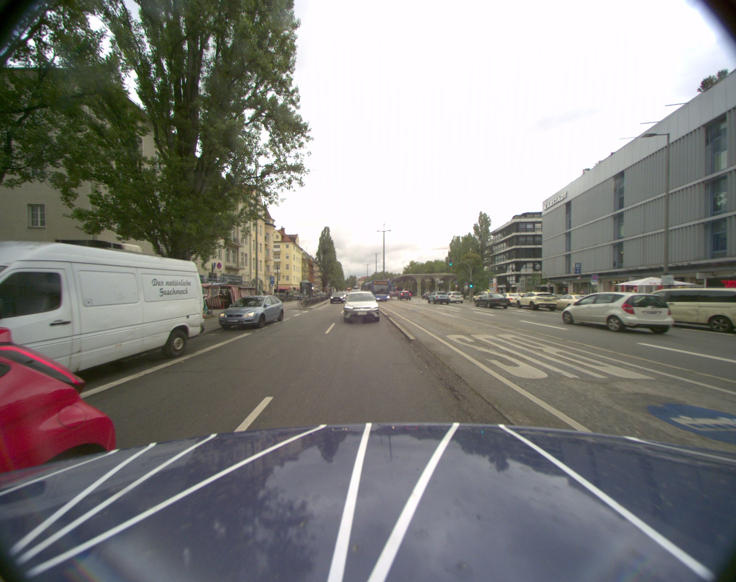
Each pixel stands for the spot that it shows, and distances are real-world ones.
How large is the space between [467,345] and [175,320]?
770cm

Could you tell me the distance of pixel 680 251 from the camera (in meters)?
27.0

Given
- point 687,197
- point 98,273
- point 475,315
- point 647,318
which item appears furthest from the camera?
point 687,197

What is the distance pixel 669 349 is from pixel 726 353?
3.97ft

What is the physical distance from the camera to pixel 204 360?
6.76 meters

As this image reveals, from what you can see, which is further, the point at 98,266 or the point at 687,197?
the point at 687,197

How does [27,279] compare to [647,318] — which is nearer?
[27,279]

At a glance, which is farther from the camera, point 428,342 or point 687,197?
point 687,197

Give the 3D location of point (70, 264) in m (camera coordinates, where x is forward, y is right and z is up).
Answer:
(4.28, -4.96, 0.49)

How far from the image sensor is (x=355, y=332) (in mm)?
10557

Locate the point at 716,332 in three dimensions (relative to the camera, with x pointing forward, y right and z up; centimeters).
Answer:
(1082, 1453, -163)

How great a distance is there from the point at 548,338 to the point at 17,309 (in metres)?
12.9

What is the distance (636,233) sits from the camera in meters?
32.3

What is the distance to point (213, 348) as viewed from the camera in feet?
26.7

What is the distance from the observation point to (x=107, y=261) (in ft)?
16.1

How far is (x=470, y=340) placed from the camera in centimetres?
816

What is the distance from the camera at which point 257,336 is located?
33.9 feet

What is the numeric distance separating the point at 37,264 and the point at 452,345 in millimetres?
8370

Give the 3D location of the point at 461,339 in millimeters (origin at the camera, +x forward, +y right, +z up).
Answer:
(8318, 2960, -1450)

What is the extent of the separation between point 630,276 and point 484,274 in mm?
21166

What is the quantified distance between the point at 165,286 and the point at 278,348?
326 centimetres

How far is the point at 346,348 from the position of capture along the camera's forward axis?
7.67m

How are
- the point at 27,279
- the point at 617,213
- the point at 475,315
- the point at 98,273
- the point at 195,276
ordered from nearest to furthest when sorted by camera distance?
the point at 27,279
the point at 98,273
the point at 195,276
the point at 475,315
the point at 617,213
